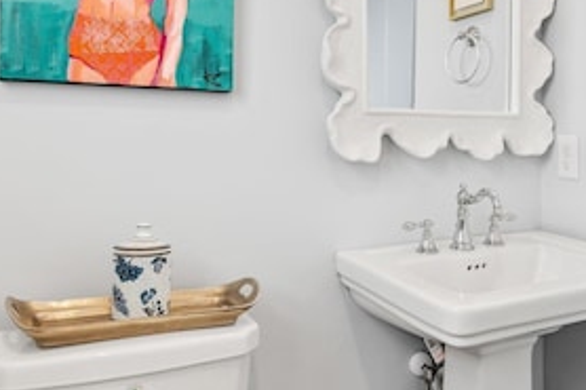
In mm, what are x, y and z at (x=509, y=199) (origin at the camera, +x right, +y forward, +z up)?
(606, 1679, -12)

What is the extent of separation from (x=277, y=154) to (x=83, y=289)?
476 millimetres

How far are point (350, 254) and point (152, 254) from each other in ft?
1.57

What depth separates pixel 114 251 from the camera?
1.21 metres

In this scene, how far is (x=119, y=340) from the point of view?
45.6 inches

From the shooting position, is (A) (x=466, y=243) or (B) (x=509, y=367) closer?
(B) (x=509, y=367)

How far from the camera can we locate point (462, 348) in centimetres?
120

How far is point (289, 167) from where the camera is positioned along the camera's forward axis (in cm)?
145

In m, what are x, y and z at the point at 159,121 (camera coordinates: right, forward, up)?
(-0.27, 1.35, 0.16)

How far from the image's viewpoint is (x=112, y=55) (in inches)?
50.5

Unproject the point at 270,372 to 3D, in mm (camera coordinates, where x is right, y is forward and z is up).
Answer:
(-39, 1481, -398)

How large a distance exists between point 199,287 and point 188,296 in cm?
10

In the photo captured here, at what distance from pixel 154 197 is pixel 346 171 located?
1.44ft

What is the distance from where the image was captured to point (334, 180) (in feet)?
4.90

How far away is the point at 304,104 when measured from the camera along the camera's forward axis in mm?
1454

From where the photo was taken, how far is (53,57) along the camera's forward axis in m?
1.25

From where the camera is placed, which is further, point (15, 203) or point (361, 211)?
point (361, 211)

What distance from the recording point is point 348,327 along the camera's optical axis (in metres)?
1.54

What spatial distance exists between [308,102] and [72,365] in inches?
28.2

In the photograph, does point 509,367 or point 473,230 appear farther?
point 473,230

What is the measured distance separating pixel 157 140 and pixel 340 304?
573mm
